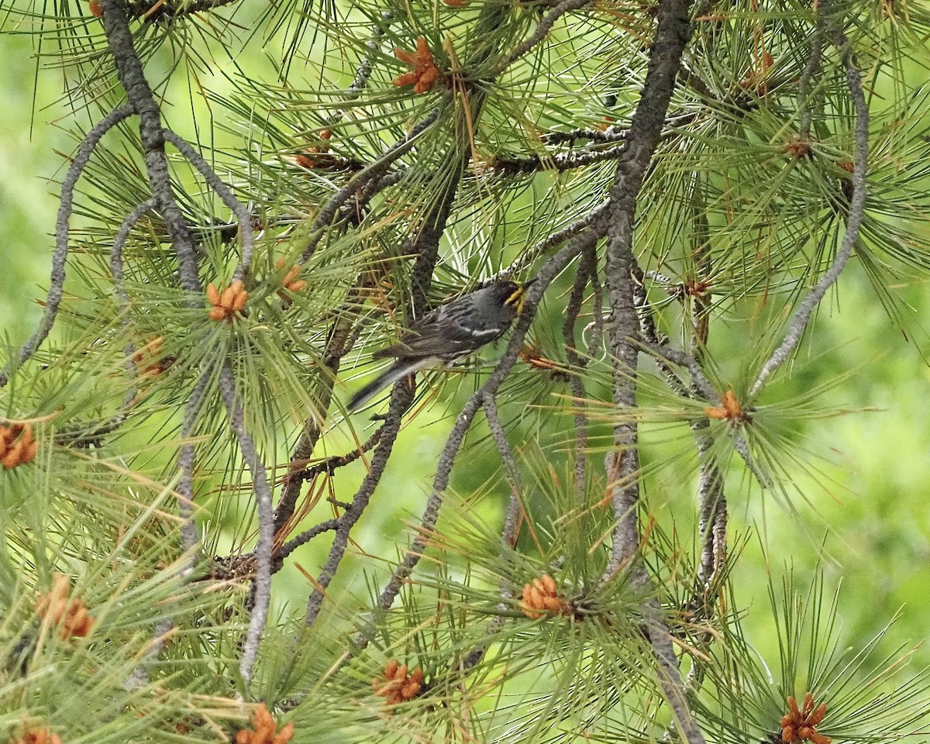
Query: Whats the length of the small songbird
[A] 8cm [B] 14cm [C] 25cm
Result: B
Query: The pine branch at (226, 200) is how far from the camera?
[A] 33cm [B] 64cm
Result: B
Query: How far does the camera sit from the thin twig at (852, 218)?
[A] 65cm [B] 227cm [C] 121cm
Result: A
